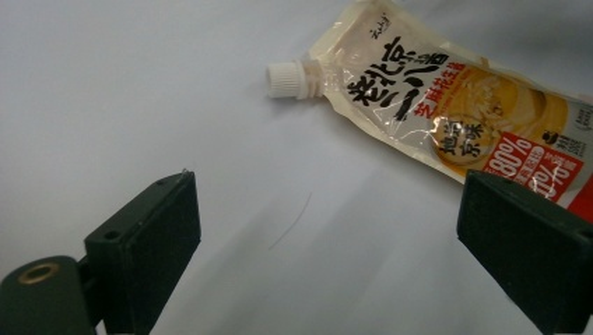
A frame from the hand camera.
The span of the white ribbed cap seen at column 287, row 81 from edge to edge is 1.8 cm.
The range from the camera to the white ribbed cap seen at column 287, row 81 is 15.3 cm.
